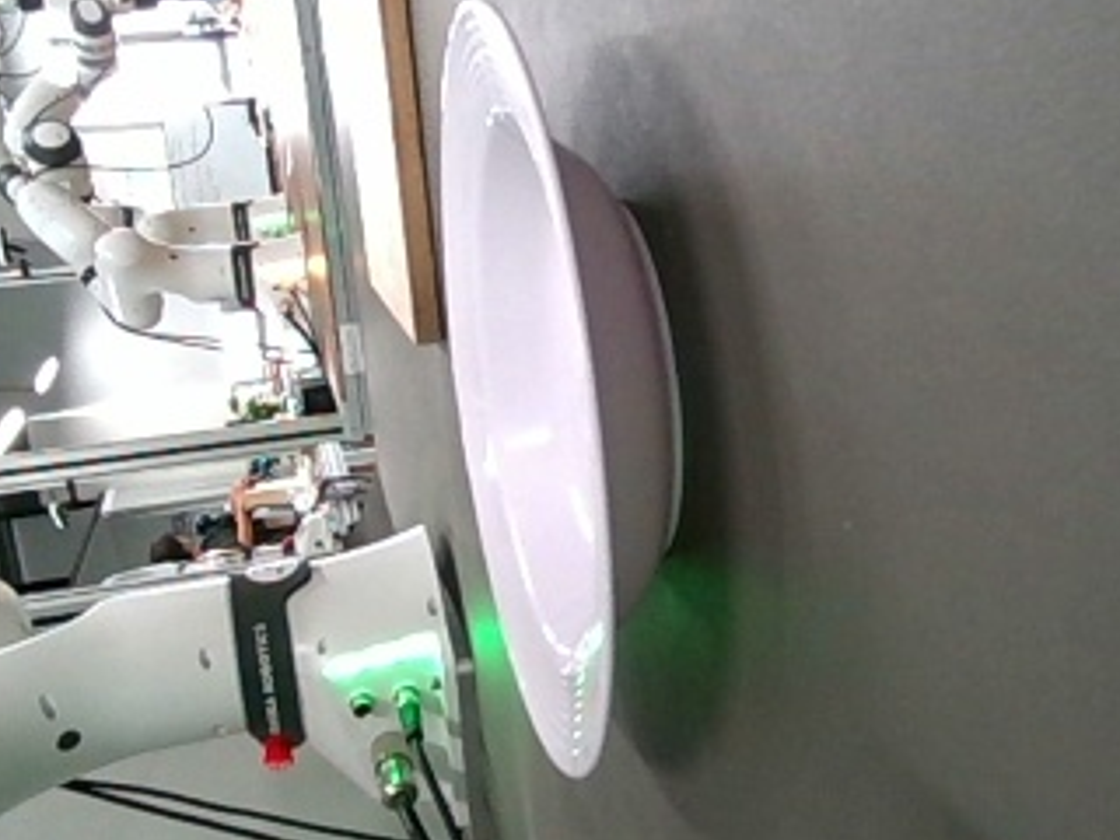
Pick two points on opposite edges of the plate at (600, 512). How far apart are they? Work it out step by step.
Physical size ≈ 15.5 cm
Opposite edges: (527, 68), (606, 732)
Apparent size = √((606 − 527)² + (732 − 68)²) = 669 px
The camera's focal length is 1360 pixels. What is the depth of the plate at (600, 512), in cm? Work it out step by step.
Depth = focal length × physical size ÷ apparent size = 1360 × 15.5 ÷ 669 = 31.5 cm
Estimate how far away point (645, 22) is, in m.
0.333
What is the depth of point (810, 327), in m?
0.260
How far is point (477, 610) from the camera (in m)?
0.844
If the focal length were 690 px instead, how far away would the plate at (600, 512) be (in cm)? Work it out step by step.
Depth = focal length × physical size ÷ apparent size = 690 × 15.5 ÷ 669 = 16.0 cm
